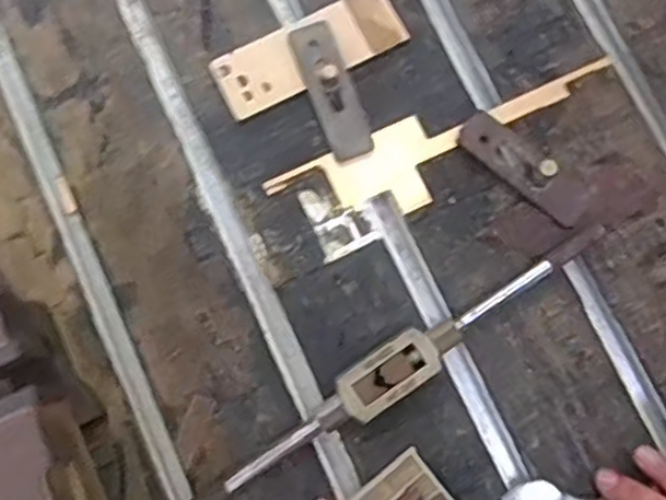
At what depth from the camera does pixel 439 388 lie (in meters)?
0.50

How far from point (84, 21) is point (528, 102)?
0.32m

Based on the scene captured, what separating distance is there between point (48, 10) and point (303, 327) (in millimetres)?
294

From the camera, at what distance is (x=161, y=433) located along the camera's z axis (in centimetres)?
51.5

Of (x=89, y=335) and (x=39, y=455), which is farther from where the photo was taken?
(x=89, y=335)

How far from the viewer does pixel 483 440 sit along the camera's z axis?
1.675 ft

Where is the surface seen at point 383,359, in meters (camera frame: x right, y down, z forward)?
(0.032, 0.069, 0.492)

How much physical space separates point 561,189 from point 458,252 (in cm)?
8.0

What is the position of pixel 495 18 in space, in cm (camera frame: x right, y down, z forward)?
(11.6, -16.5, 54.5)

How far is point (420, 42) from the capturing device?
0.54 metres

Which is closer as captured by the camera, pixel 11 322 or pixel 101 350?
pixel 11 322

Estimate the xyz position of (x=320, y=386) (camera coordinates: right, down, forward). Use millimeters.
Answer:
(-8, 89, 507)

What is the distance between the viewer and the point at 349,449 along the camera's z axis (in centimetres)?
50.0

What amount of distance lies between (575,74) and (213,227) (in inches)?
10.75

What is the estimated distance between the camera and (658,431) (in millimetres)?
502

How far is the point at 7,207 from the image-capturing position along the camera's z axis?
0.53m

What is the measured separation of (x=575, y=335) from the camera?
0.51 meters

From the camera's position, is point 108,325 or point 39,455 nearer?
point 39,455

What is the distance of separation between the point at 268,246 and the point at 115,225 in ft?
0.34

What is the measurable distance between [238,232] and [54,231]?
125 mm

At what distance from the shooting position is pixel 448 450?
1.643 feet
